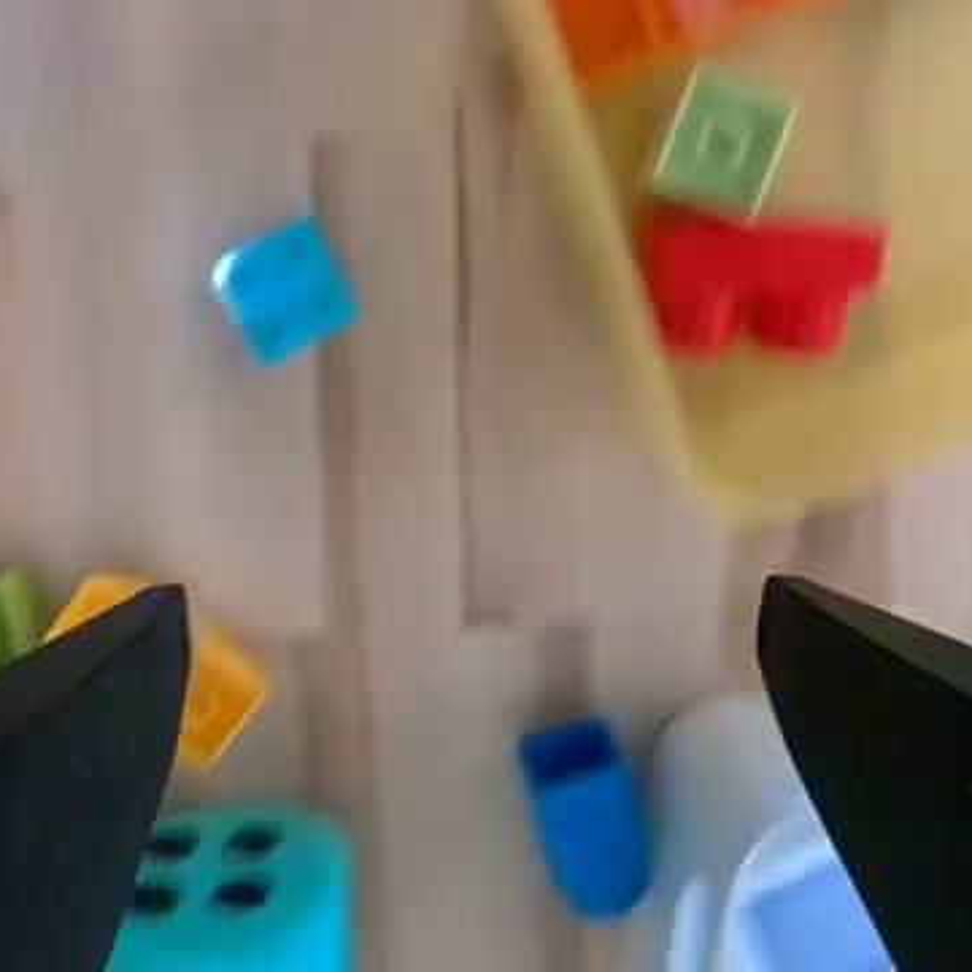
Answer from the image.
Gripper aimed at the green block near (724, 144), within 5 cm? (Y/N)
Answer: N
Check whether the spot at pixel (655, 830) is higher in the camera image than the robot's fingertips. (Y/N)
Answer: N
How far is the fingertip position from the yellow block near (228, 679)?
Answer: 18 cm
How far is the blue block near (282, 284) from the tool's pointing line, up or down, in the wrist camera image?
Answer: Up: 2 cm
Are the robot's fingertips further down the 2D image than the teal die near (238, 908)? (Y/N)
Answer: N
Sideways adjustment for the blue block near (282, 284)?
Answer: Left: 5 cm
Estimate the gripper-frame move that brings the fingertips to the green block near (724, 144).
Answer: Right: 8 cm, then up: 6 cm, then forward: 17 cm
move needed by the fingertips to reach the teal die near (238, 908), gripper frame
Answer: Left: 6 cm, then down: 15 cm, then forward: 10 cm
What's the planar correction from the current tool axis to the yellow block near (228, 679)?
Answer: Left: 7 cm, then down: 9 cm
